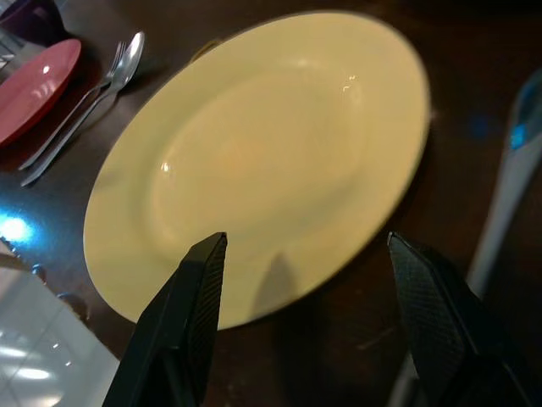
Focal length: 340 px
Operator: Looking at this photo, is pixel [529, 326] or pixel [342, 181] farther from where the picture was taken?
Robot: Pixel [342, 181]
Operator: Looking at this photo, is pixel [513, 157] or pixel [44, 181] farther from where the picture was taken?
Robot: Pixel [44, 181]
Operator: Looking at this photo, is pixel [428, 359] or pixel [288, 362] farther from where the picture was taken?
Robot: Pixel [288, 362]
Operator: please estimate depth for pixel [50, 185]
Robot: ~32.3cm
Operator: Work out how far pixel [529, 326] is from pixel [428, 359].
Robot: ~5.1cm
